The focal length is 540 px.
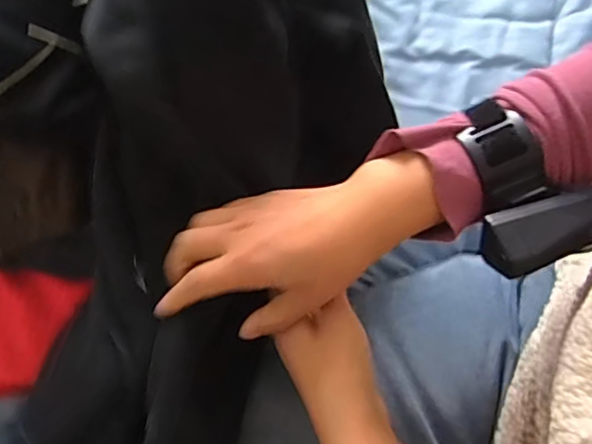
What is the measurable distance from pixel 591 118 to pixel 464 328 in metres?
0.199

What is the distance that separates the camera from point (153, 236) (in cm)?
40.7

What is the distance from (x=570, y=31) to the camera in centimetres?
61.8

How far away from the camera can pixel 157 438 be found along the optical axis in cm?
36.8

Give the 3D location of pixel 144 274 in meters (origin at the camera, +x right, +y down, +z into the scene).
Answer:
(-0.117, 0.038, 0.402)

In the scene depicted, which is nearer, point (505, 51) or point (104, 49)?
point (104, 49)

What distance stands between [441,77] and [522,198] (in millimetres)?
313

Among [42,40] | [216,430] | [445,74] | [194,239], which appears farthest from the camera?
[445,74]

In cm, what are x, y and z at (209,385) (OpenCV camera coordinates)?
(-6.3, 11.3, 38.4)

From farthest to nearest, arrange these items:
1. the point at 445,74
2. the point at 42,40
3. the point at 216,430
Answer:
the point at 445,74
the point at 42,40
the point at 216,430

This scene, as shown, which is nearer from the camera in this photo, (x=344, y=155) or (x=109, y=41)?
(x=109, y=41)

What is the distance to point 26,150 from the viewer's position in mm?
434

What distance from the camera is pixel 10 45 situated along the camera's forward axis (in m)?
0.409

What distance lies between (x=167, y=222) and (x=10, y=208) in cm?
15.4

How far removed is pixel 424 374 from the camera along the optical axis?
440mm

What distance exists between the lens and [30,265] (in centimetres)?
47.6

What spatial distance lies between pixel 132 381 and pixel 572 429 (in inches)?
10.22

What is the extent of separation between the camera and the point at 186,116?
390mm

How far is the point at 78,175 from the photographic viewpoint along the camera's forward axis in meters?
0.459

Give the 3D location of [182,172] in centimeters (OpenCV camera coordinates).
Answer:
(-8.9, -3.9, 40.2)

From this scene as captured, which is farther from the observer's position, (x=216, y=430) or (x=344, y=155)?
(x=344, y=155)

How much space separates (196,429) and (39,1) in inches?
14.55

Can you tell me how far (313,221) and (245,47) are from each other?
0.147m
